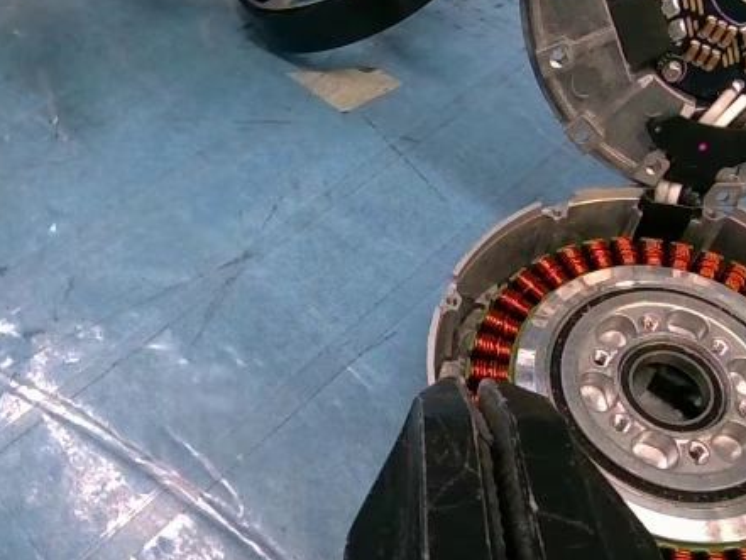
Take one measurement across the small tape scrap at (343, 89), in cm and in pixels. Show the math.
Physical size ~ 2.9 cm
Endpoints: (309, 90), (395, 88)
Size in pixels = sqrt((395 - 309)**2 + (90 - 88)**2) = 86 px
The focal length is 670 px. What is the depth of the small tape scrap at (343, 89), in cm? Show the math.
Distance from the camera = focal length * physical size / size in pixels = 670 * 2.9 / 86 = 22.6 cm
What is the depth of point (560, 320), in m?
0.140
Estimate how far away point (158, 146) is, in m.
0.207
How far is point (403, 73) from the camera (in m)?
0.228
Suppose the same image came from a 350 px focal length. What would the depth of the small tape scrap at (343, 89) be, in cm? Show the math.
Distance from the camera = focal length * physical size / size in pixels = 350 * 2.9 / 86 = 11.8 cm
